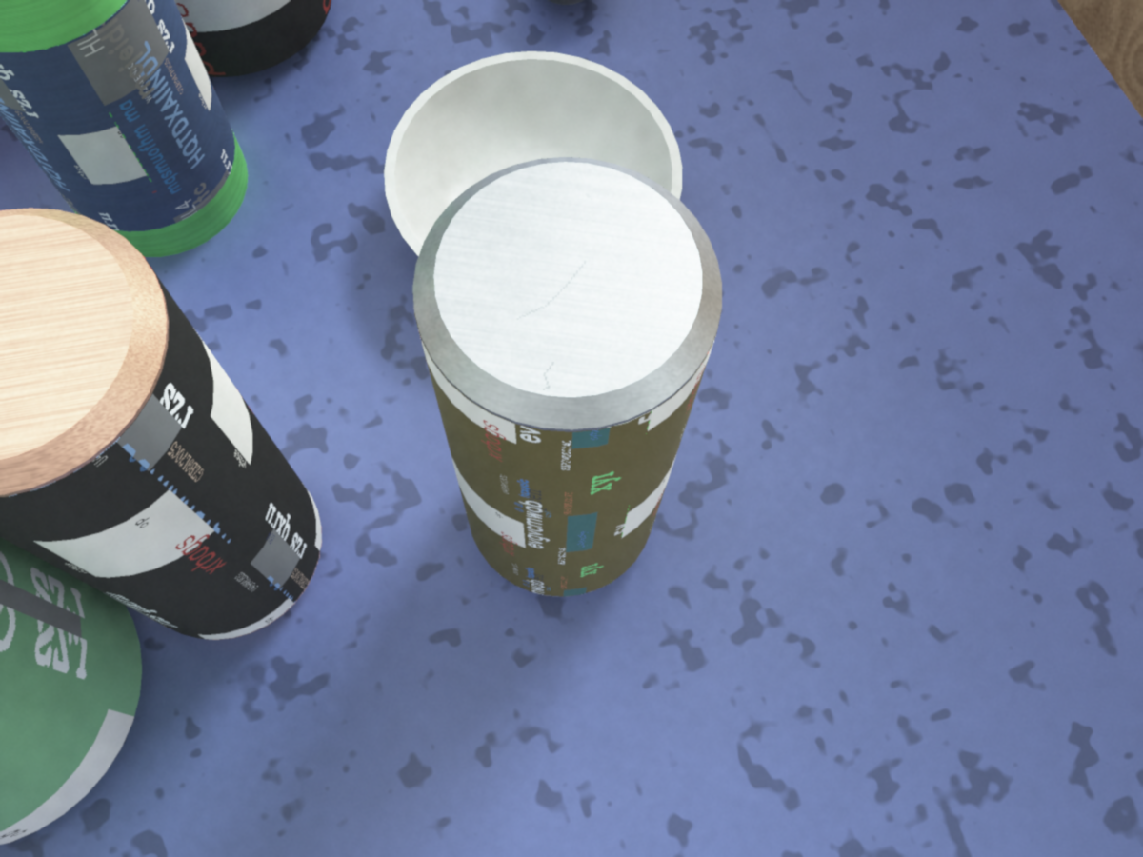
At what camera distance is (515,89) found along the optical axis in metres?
0.33

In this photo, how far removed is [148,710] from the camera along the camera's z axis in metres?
0.28

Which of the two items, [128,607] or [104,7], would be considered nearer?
[104,7]

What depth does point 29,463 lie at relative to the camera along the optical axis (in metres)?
0.16

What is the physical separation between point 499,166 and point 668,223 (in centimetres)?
17.1

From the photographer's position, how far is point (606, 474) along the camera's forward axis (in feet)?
0.63

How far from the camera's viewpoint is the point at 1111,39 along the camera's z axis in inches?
21.53

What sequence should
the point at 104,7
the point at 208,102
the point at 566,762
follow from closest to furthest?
the point at 104,7 < the point at 566,762 < the point at 208,102

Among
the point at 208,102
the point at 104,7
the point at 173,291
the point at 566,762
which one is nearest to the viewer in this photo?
the point at 104,7

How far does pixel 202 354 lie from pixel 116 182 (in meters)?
0.12

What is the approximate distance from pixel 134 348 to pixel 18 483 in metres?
0.03

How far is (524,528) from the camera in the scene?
0.23 meters

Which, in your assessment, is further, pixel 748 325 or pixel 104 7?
pixel 748 325

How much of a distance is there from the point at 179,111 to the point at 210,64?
0.215ft

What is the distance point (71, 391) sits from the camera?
0.16 meters

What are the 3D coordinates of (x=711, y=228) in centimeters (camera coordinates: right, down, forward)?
(4.5, -6.5, 33.3)

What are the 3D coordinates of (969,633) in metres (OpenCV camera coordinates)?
(0.110, 0.057, 0.287)

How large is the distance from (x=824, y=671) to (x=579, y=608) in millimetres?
69

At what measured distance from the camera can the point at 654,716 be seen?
0.28 meters

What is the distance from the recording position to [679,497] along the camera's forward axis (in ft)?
0.98

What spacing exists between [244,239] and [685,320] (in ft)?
0.67

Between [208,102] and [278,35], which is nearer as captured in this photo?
[208,102]

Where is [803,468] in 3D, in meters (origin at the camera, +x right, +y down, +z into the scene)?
(0.068, 0.012, 0.304)
